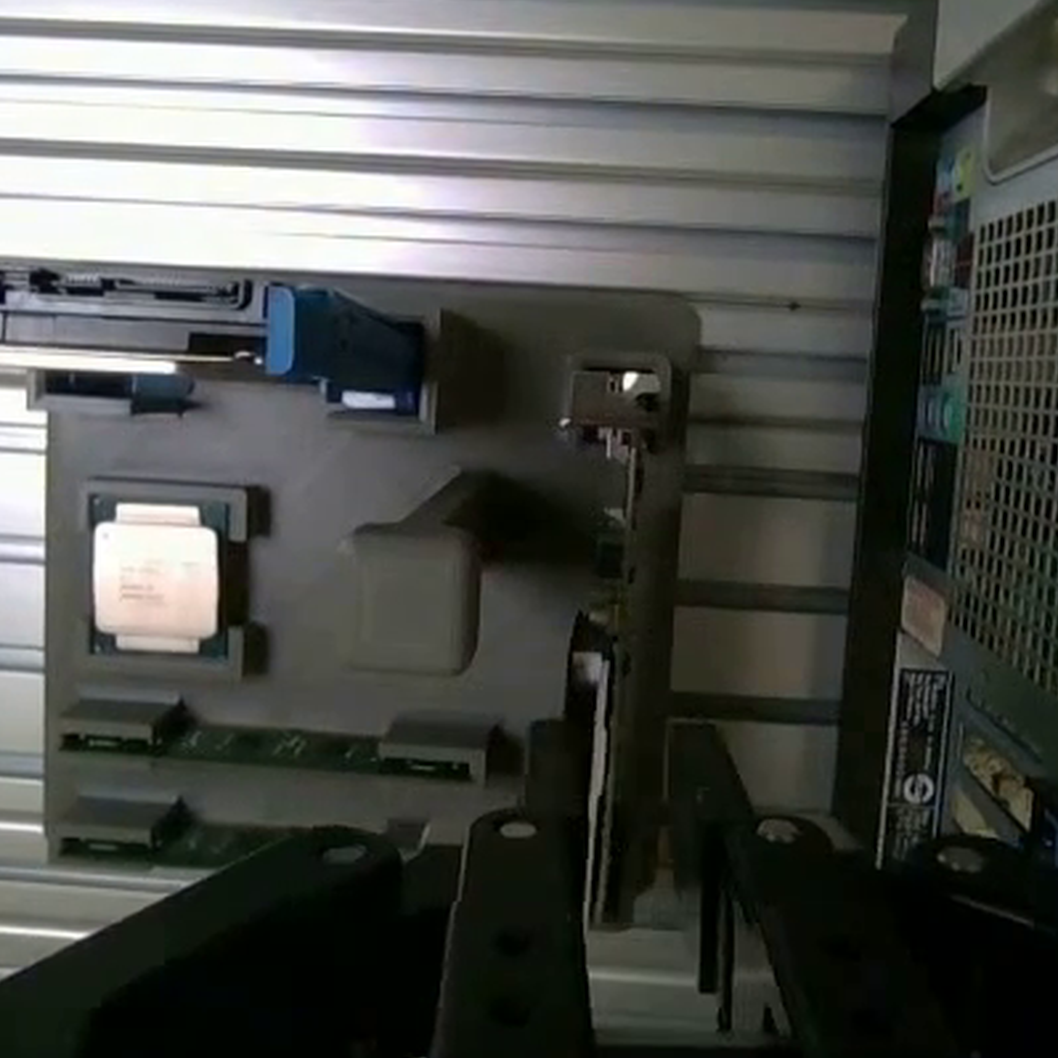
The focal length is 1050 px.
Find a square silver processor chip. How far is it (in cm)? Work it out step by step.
Pixel: (155, 550)
Endpoints: (156, 505), (156, 650)
Apparent size = 650 - 505 = 145 px
Actual size ~ 4.9 cm
Depth = focal length * actual size / apparent size = 1050 * 4.9 / 145 = 35.5 cm
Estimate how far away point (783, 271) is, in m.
0.348
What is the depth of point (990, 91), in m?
0.283
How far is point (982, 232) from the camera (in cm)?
28.5
